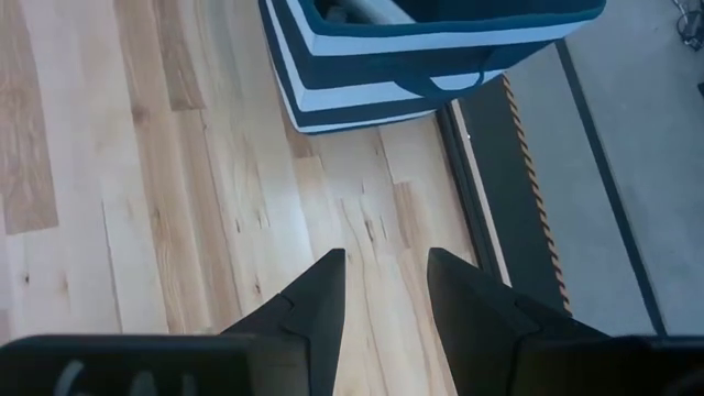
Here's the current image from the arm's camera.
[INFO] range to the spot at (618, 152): 179.5cm
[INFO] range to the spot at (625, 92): 188.2cm
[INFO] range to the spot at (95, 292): 38.4cm
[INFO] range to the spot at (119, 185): 40.9cm
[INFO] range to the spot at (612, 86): 186.5cm
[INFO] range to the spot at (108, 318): 38.3cm
